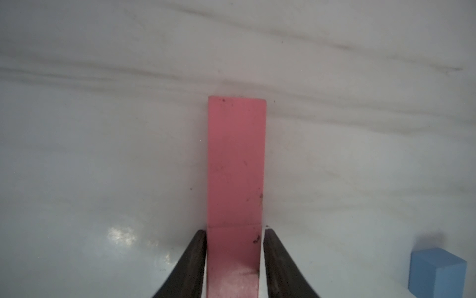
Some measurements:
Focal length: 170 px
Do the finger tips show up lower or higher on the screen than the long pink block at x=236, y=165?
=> lower
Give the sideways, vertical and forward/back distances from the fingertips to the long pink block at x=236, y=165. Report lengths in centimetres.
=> left 0.0 cm, up 4.5 cm and forward 0.4 cm
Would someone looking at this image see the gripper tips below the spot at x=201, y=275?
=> no
